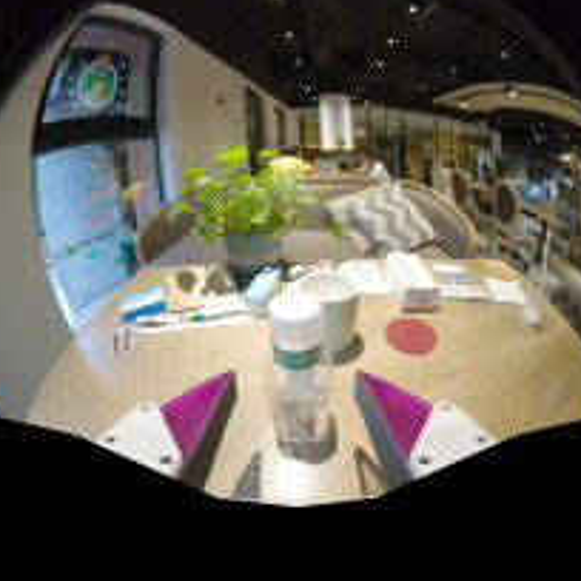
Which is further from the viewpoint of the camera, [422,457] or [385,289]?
[385,289]

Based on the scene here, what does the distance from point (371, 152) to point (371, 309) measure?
2693 mm

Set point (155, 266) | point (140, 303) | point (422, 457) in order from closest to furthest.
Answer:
point (422, 457) < point (140, 303) < point (155, 266)

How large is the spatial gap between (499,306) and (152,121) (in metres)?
2.113

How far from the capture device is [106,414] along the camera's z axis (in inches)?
9.40

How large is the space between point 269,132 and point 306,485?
4.985 metres

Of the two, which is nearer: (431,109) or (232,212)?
(232,212)

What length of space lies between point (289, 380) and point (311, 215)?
137.1cm

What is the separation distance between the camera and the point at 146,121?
47.34 inches

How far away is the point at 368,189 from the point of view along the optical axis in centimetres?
134.8

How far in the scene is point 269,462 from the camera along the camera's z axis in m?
0.210

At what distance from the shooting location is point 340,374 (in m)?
0.313

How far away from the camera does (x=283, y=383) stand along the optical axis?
18.8 cm

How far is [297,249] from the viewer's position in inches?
49.40

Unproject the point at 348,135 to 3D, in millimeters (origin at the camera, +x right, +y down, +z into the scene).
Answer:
(1152, -3087, 4170)

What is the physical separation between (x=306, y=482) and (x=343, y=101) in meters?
5.485

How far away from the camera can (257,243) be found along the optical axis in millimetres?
500

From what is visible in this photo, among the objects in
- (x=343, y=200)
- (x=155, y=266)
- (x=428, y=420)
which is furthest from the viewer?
(x=343, y=200)

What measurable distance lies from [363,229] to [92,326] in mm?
1216

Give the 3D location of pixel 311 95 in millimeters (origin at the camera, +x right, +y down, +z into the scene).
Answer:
(430, -4162, 4091)

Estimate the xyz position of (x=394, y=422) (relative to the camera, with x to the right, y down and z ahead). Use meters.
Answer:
(0.046, 0.060, 0.093)

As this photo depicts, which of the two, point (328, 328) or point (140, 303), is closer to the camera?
point (328, 328)

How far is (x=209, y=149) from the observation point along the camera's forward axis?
2.056 m
